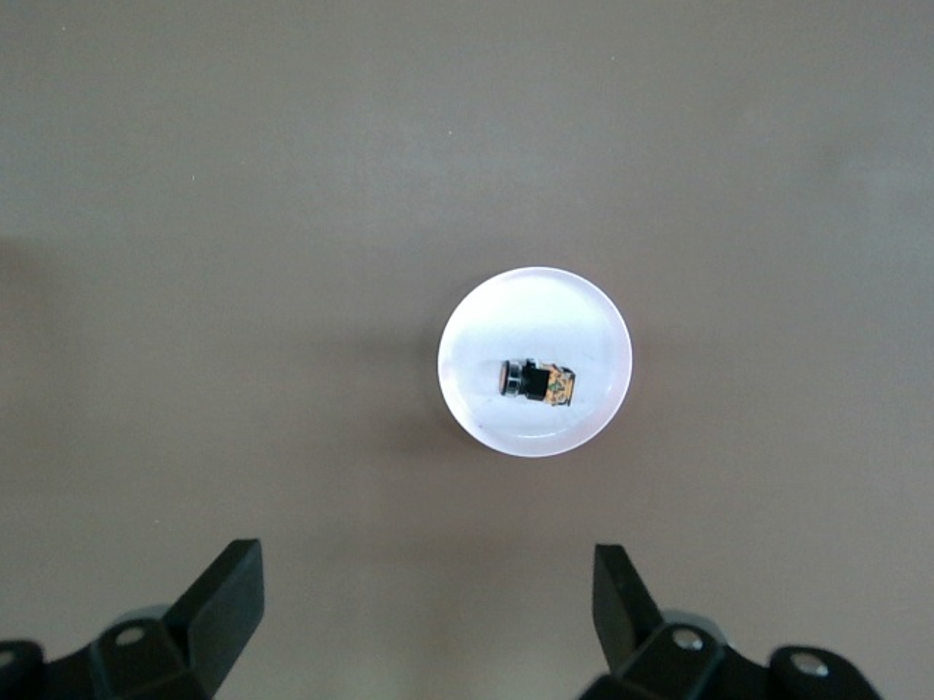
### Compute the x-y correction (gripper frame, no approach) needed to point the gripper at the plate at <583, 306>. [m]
Right by 0.122 meters; up by 0.059 meters

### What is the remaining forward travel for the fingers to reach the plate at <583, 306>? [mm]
~386 millimeters

